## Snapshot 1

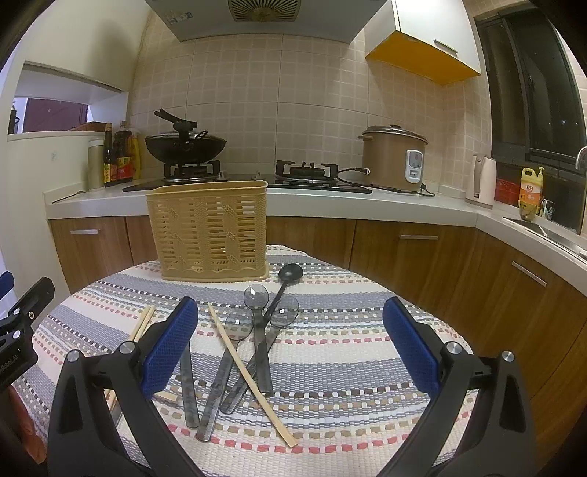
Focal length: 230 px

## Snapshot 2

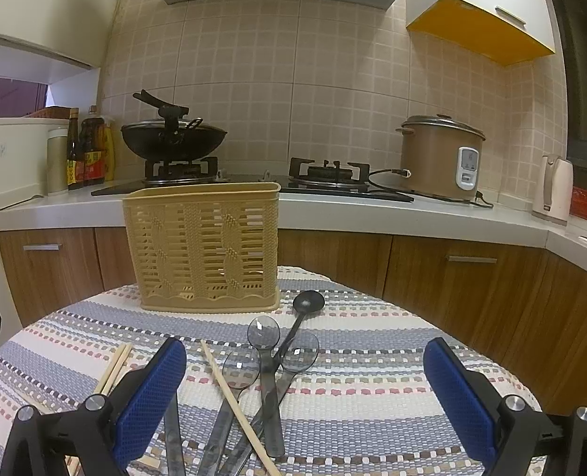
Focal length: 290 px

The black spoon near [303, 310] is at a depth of 33.6cm.
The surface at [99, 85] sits 90.1cm from the camera.
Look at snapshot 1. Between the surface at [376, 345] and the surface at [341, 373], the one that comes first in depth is the surface at [341, 373].
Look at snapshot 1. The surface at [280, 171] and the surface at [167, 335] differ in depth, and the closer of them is the surface at [167, 335].
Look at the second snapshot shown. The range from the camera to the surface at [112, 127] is 97.1cm.
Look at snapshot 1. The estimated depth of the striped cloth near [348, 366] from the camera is 19.8cm.
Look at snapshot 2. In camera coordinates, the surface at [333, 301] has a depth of 37.1cm.
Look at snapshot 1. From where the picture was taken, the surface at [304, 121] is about 97.8cm away.
